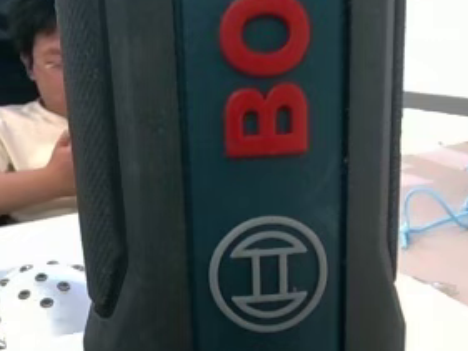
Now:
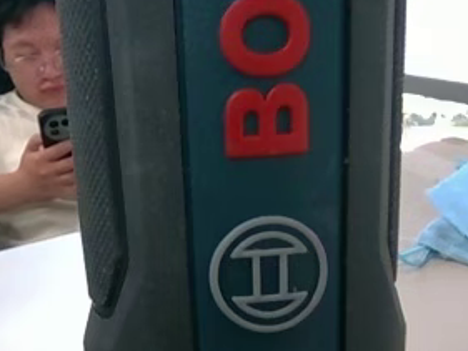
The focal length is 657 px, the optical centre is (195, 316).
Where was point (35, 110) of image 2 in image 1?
[58, 118]
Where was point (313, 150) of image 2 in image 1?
on the gripper
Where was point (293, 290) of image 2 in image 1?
moved
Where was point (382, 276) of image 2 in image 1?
on the gripper
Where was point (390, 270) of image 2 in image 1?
on the gripper
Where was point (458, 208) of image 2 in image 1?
out of view
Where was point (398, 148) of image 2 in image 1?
on the gripper
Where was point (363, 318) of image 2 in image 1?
on the gripper
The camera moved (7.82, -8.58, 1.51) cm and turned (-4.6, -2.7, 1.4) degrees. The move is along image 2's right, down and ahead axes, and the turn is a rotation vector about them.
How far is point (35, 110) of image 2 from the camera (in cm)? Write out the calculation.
Same point in image 1: (58, 118)
Lens distortion: small
Corrected for the turn = (58, 118) rotated by (4.6, 2.7, -1.4) degrees = (81, 64)
Disparity in x = 81 − 35 = 46 px
Pixels from centre = 81 − 195 = -114 px
Depth = (focal length × move right − pixels from centre × move ahead) / disparity = (657 × 7.82 − (-114) × 1.51) / 46 = (5137.74 − (-172.14)) / 46 = 5309.88 / 46 = 115.4 cm
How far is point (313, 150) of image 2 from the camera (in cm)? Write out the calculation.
Same point in image 1: it moves with the camera, so can't triangulate
Depth by eye ≈ 6.2 cm
